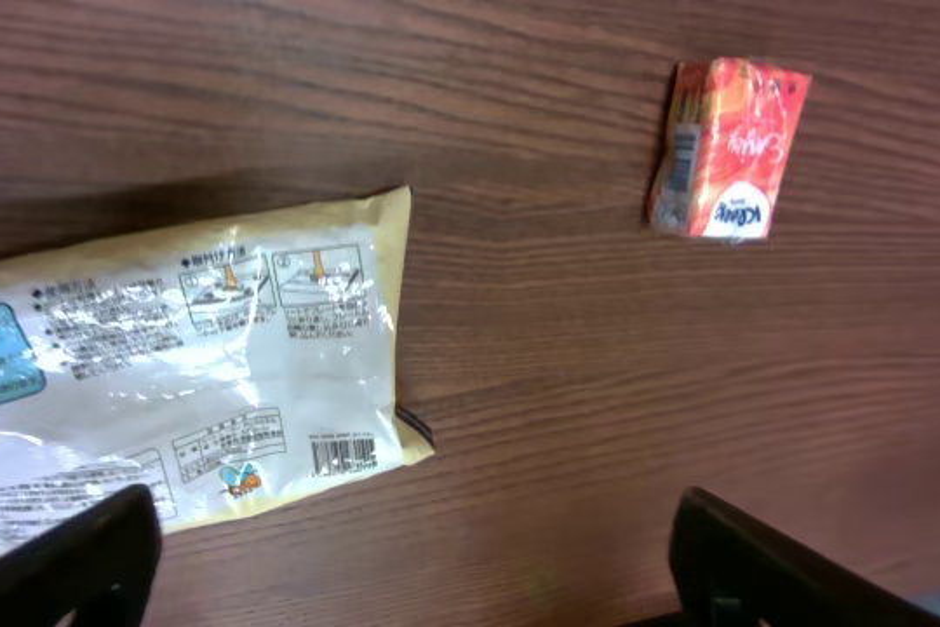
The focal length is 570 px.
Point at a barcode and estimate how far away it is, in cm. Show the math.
Pixel: (342, 455)
Edge pixels: (314, 459), (373, 453)
Apparent span = √((373 − 314)² + (459 − 453)²) = 59 px
Real span ≈ 2.4 cm
Depth = focal length × real span ÷ apparent span = 570 × 2.4 ÷ 59 = 23.2 cm
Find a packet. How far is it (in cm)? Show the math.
Pixel: (737, 105)
Edge pixels: (708, 236), (747, 60)
Apparent span = √((747 − 708)² + (236 − 60)²) = 180 px
Real span ≈ 7.3 cm
Depth = focal length × real span ÷ apparent span = 570 × 7.3 ÷ 180 = 23.1 cm
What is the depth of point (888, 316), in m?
0.363
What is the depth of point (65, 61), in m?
0.182
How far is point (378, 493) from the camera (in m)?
0.286
